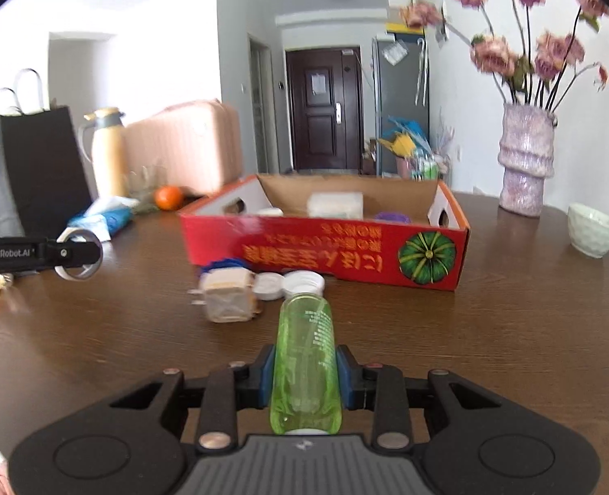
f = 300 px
**The spot at column 227, row 197 and the spot at column 544, row 262: distance, in cm? Digits only.**
48.9

**Estimate how far from the lens the spot at column 171, row 418 is. In cm, please. Digits only.**
6.5

**Compute the depth of the spot at column 203, row 196 in camera coordinates. In cm, please. Digits only.**
73.8

**The spot at column 429, row 108 closer than 600 cm to the lens?**
Yes

**Guess how far the spot at column 384, row 209 is from the lens. In cm, please. Digits only.**
49.8

**Could you check which is nearer to the camera, the spot at column 544, row 262 or the spot at column 183, row 179?**
spot at column 544, row 262

**how far away is the spot at column 227, row 197 from the camera in this shot
In cm, please. Digits only.**
45.4

**how far away is the spot at column 384, row 209 from the spot at column 203, row 196
In cm, please. Digits only.**
46.3

